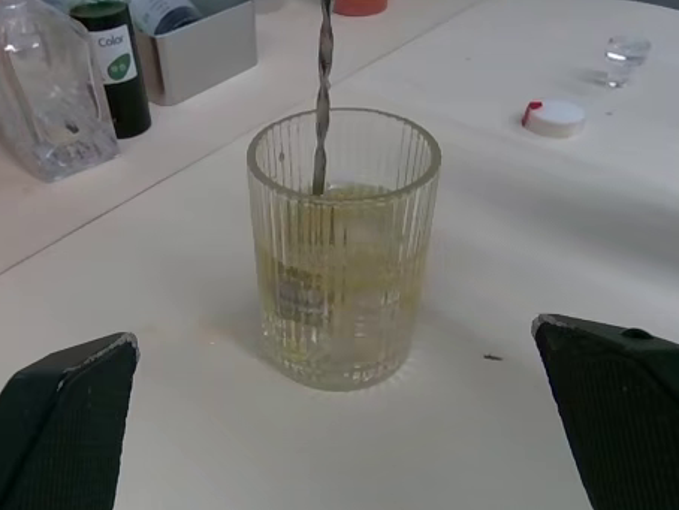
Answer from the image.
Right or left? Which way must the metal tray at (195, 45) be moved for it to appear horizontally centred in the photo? right
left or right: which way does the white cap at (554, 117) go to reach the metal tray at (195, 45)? left
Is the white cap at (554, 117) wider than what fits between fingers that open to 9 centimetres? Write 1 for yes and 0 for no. 0
